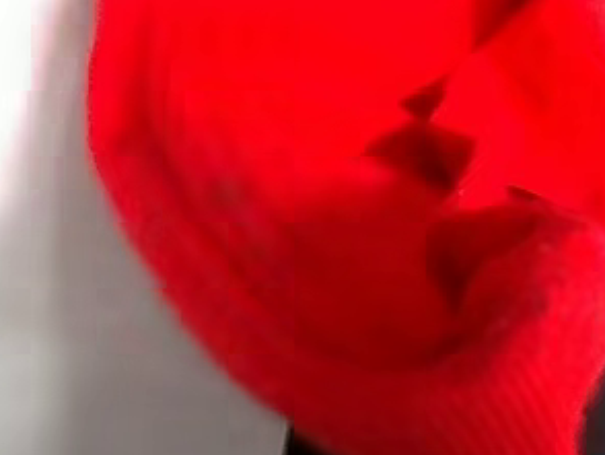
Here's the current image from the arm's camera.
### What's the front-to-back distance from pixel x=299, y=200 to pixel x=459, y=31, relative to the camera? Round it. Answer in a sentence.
Pixel x=459, y=31 is 0.03 m farther back.

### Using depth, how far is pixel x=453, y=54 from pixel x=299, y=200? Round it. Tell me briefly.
Approximately 0.04 m.

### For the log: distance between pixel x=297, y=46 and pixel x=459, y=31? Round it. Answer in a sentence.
They're about 0.03 m apart.

